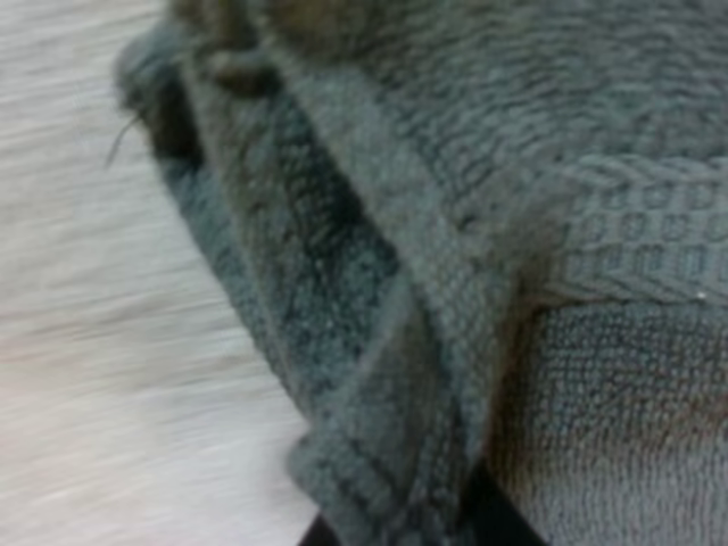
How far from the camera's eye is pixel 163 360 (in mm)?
137

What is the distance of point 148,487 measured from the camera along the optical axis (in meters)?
0.14

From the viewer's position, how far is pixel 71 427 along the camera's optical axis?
14.0cm

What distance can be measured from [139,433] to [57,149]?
0.189 feet

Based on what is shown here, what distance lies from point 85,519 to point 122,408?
0.03m

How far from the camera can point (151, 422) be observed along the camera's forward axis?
0.462ft

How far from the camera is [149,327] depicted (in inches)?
5.31

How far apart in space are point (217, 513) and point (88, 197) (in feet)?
0.23

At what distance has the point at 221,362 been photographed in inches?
5.41

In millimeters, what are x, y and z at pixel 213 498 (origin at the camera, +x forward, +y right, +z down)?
(146, -35, 45)

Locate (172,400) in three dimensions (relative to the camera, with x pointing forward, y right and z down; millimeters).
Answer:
(140, -42, 23)

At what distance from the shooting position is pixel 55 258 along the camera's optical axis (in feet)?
0.43

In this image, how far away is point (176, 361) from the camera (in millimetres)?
137

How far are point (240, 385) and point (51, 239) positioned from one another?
4.5 cm

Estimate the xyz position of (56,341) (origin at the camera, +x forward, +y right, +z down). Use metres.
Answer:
(0.135, -0.063, 0.011)

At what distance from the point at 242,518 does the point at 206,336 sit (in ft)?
0.14

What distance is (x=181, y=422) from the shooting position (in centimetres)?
14.1

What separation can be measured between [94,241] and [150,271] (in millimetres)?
11
